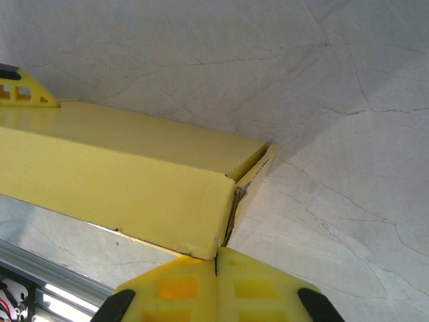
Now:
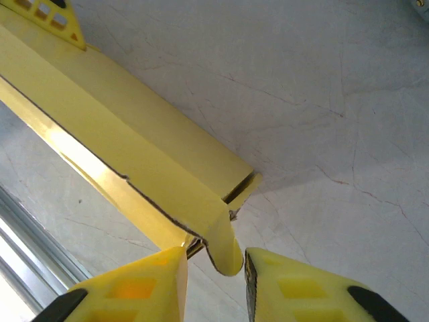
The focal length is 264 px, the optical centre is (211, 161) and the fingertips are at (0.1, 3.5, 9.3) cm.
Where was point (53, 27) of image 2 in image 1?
[21, 101]
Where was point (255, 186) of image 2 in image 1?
[269, 155]
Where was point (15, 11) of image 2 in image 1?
out of view
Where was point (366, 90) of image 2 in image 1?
[340, 5]
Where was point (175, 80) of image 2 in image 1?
[150, 91]
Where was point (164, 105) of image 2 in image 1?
[149, 119]
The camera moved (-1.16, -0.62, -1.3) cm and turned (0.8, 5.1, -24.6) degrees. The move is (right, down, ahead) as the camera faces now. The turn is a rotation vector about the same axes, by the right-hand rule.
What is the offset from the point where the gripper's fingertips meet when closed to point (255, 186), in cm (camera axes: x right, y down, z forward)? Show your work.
Match in image 1: (269, 155)
Lens distortion: small
Corrected for the turn = (269, 155) rotated by (-0.8, -5.1, 24.6) degrees = (242, 178)
Shift in x = 242 - 255 = -13 px
Pixels from centre = 242 - 211 = 31 px
Depth = (focal length * move right - pixels from centre * move ahead) / shift = (264 * (-1.16) - 31 * (-1.3)) / (-13) = (-306.24 - (-40.3)) / (-13) = -265.94 / (-13) = 20.5 cm
Right of the camera = (x - centre x) * depth / focal length = (255 - 211) * 20.5 / 264 = 3.4 cm
Down from the camera = (y - centre y) * depth / focal length = (186 - 161) * 20.5 / 264 = 1.9 cm
Offset = (right, down, depth) - fingertips = (3.4, 1.9, 20.5) - (0.1, 3.5, 9.3) = (3.3, -1.6, 11.2) cm
Between the fingers? no
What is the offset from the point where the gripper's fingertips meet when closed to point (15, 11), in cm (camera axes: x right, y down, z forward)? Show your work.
Match in image 1: out of view, so can't triangulate
Depth ~ 17.4 cm
Right of the camera ~ -13.1 cm
Down from the camera ~ -10.0 cm
Offset = (right, down, depth) - fingertips = (-13.1, -10.0, 17.4) - (0.1, 3.5, 9.3) = (-13.2, -13.5, 8.1) cm
Between the fingers? no
